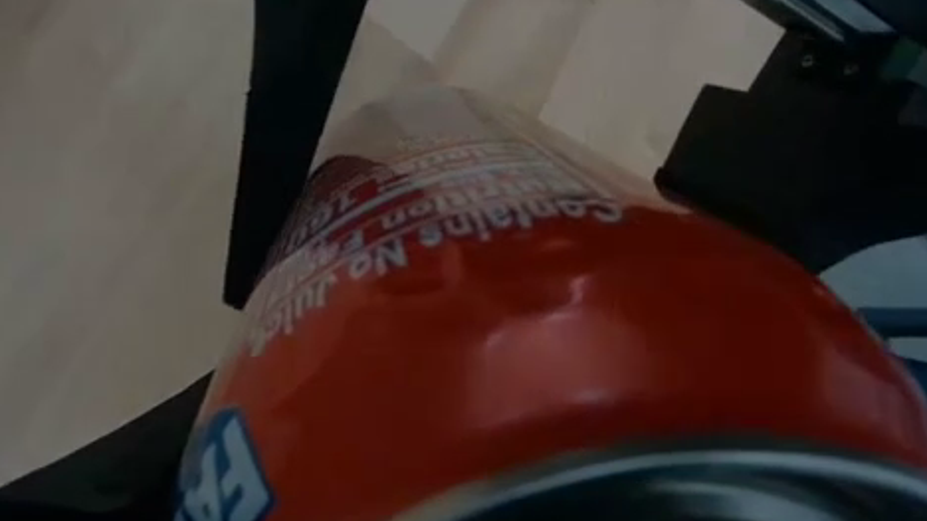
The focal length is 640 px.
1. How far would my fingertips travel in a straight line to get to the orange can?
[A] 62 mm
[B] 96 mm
[A]
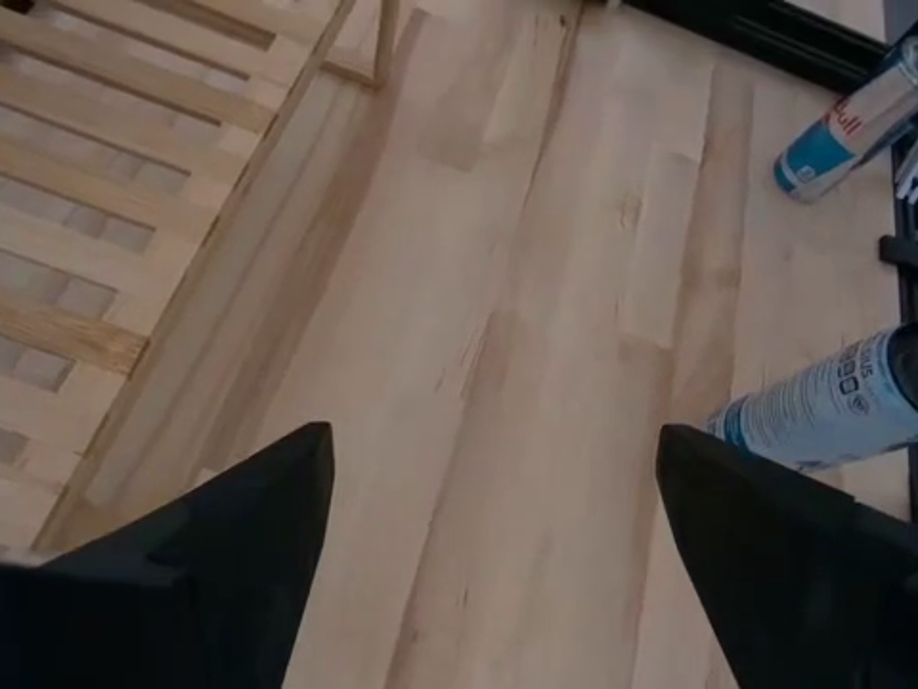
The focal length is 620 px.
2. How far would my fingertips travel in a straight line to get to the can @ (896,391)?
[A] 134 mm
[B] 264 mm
[B]
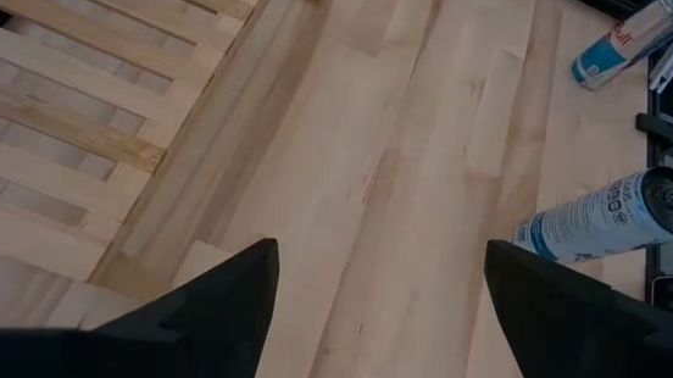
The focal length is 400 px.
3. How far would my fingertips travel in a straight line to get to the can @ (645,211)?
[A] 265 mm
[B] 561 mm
[A]
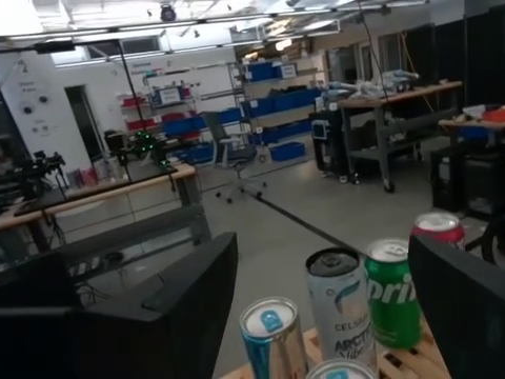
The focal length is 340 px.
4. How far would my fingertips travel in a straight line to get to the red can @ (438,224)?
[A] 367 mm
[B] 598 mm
[A]
